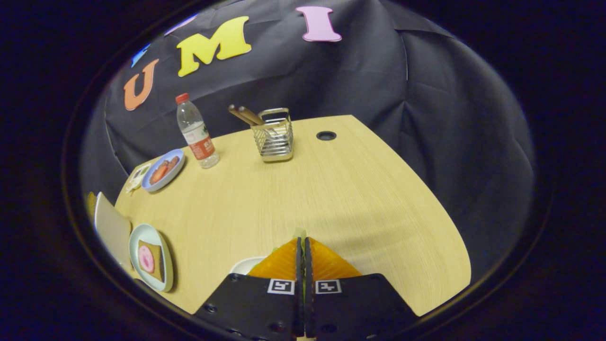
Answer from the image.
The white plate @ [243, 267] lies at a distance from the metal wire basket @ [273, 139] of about 0.29 m.
